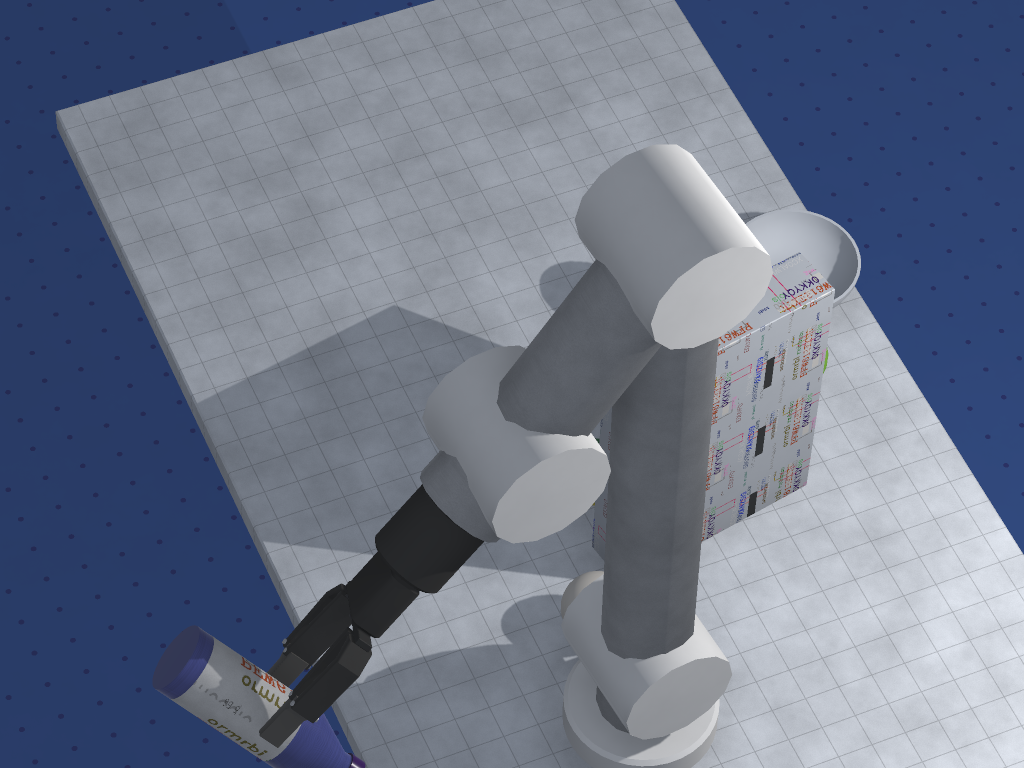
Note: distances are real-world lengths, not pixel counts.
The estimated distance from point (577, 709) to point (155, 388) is 1.31m.
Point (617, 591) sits 3.12m from the camera.
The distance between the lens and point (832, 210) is 4.67m.
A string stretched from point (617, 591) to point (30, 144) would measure 1.80m.
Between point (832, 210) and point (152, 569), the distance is 1.01m.
